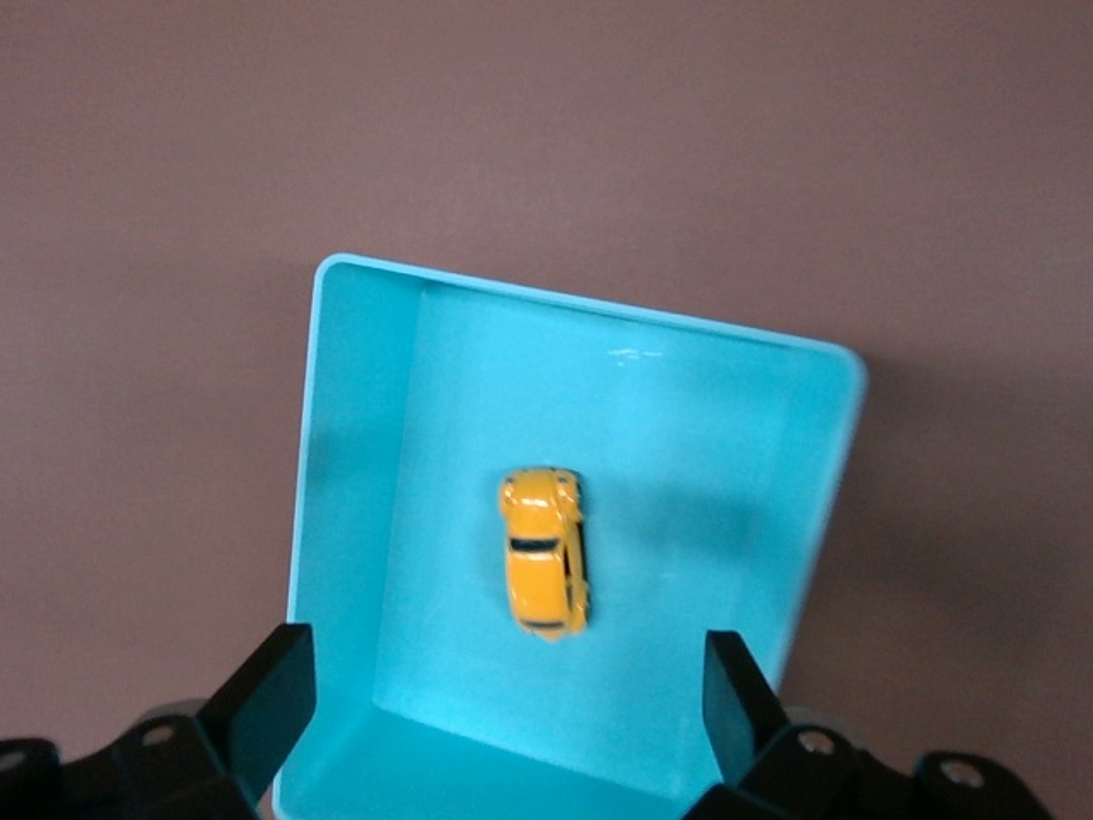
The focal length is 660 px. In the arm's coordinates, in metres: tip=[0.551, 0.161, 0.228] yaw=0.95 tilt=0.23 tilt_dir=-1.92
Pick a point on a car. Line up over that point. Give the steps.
Car: at (547, 550)
Where the gripper would land: (622, 462)
Error right in the image ≈ -0.040 m
Error up in the image ≈ -0.047 m
Image right, in the arm's axes = (cos(yaw), sin(yaw)) = (cos(0.95), sin(0.95)) = (0.582, 0.813)
Image up, in the arm's axes = (-sin(yaw), cos(yaw)) = (-0.813, 0.582)
Move = error right × image right + error up × image up = -0.040 × (0.582, 0.813) + (-0.047) × (-0.813, 0.582) = (0.015, -0.060) m
New position = tip + move = (0.551, 0.161) + (0.015, -0.060) = (0.566, 0.101) m
Length of the move = √(0.015² + (-0.060)²) = 0.062 m
Lined up to begin with (within 0.02 m)? 0.062 ≥ 0.02, so no
